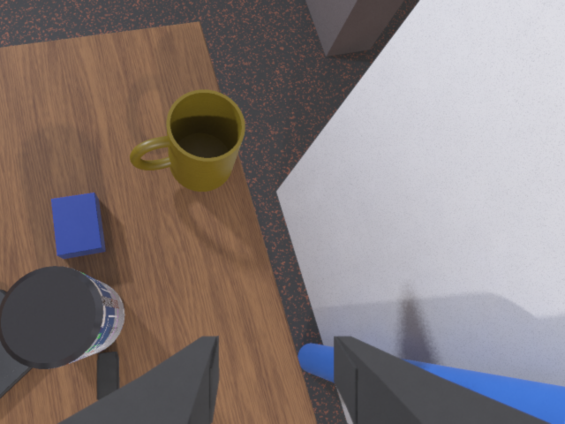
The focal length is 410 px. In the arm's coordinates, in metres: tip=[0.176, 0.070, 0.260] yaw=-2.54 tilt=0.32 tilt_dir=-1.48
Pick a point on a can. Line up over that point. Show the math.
Can: pixel (58, 317)
Spot straight below the gripper: (213, 333)
Error right in the image ≈ -0.111 m
Error up in the image ≈ 0.015 m
Image right, in the arm's axes = (cos(yaw), sin(yaw)) = (cos(-2.54), sin(-2.54)) = (-0.824, -0.566)
Image up, in the arm's axes = (-sin(yaw), cos(yaw)) = (0.566, -0.824)
Move = error right × image right + error up × image up = -0.111 × (-0.824, -0.566) + 0.015 × (0.566, -0.824) = (0.100, 0.050) m
Target = tip + move = (0.176, 0.070) + (0.100, 0.050) = (0.276, 0.120) m
Distance to move = √(0.100² + 0.050²) = 0.112 m
Already lined up (within 0.02 m)? 0.112 ≥ 0.02, so no
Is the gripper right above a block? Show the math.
Block: pixel (78, 225)
Spot straight below the gripper: (213, 333)
Error right in the image ≈ -0.130 m
Error up in the image ≈ 0.098 m
Image right, in the arm's axes = (cos(yaw), sin(yaw)) = (cos(-2.54), sin(-2.54)) = (-0.824, -0.566)
Image up, in the arm's axes = (-sin(yaw), cos(yaw)) = (0.566, -0.824)
Move = error right × image right + error up × image up = -0.130 × (-0.824, -0.566) + 0.098 × (0.566, -0.824) = (0.163, -0.007) m
Target = tip + move = (0.176, 0.070) + (0.163, -0.007) = (0.339, 0.063) m
Distance to move = √(0.163² + (-0.007)²) = 0.163 m
Lined up (within 0.02 m)? 0.163 ≥ 0.02, so no
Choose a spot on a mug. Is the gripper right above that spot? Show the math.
Mug: pixel (200, 136)
Spot straight below the gripper: (213, 333)
Error right in the image ≈ -0.017 m
Error up in the image ≈ 0.205 m
Image right, in the arm's axes = (cos(yaw), sin(yaw)) = (cos(-2.54), sin(-2.54)) = (-0.824, -0.566)
Image up, in the arm's axes = (-sin(yaw), cos(yaw)) = (0.566, -0.824)
Move = error right × image right + error up × image up = -0.017 × (-0.824, -0.566) + 0.205 × (0.566, -0.824) = (0.130, -0.159) m
Target = tip + move = (0.176, 0.070) + (0.130, -0.159) = (0.306, -0.089) m
Distance to move = √(0.130² + (-0.159)²) = 0.205 m
Lined up (within 0.02 m)? 0.205 ≥ 0.02, so no
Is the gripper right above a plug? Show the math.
Plug: pixel (107, 374)
Spot straight below the gripper: (213, 333)
Error right in the image ≈ -0.094 m
Error up in the image ≈ -0.033 m
Image right, in the arm's axes = (cos(yaw), sin(yaw)) = (cos(-2.54), sin(-2.54)) = (-0.824, -0.566)
Image up, in the arm's axes = (-sin(yaw), cos(yaw)) = (0.566, -0.824)
Move = error right × image right + error up × image up = -0.094 × (-0.824, -0.566) + (-0.033) × (0.566, -0.824) = (0.059, 0.080) m
Target = tip + move = (0.176, 0.070) + (0.059, 0.080) = (0.235, 0.150) m
Distance to move = √(0.059² + 0.080²) = 0.099 m
Lined up (within 0.02 m)? 0.099 ≥ 0.02, so no
